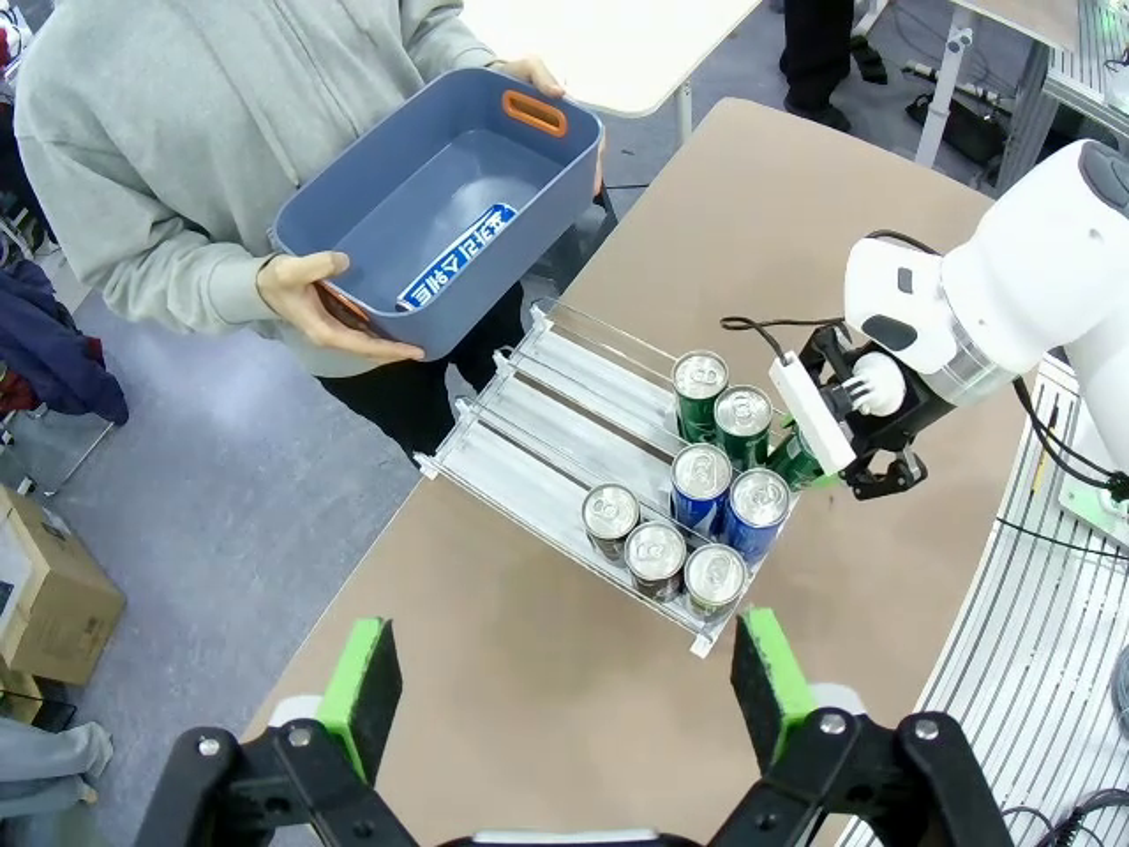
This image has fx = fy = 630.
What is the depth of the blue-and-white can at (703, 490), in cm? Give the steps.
Real span ~ 4.5 cm
Opposite edges: (672, 490), (725, 490)
Span in the image = 725 - 672 = 53 px
Distance from the camera = focal length * real span / span in the image = 630 * 4.5 / 53 = 53.5 cm
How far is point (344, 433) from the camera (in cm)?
184.0
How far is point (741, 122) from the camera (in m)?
0.897
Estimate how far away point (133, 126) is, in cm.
41.8
